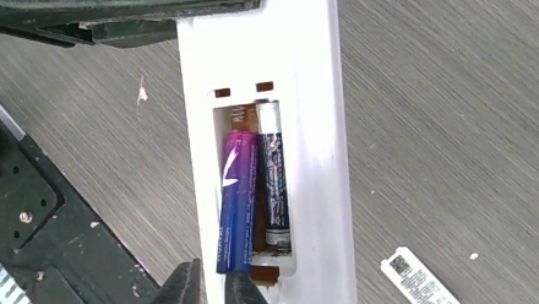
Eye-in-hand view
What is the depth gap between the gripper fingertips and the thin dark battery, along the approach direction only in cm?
2.4 centimeters
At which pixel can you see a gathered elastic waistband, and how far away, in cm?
no gathered elastic waistband in view
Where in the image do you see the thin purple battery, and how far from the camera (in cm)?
x=235, y=201, 15.3 centimeters
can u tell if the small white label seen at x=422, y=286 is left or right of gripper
right
